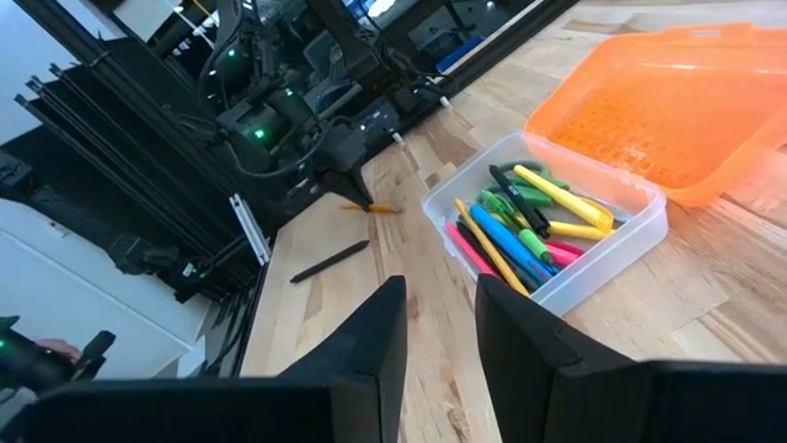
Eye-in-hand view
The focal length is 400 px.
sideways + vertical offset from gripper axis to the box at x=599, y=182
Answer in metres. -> right: 0.144 / down: 0.025
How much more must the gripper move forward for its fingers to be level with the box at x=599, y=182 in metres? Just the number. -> 0.207
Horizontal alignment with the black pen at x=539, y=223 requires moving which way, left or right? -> right
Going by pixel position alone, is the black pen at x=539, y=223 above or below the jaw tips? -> above
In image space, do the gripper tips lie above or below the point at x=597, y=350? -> above
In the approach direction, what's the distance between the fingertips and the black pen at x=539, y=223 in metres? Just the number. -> 0.208
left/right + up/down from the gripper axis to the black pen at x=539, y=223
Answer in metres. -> right: 0.100 / down: 0.059
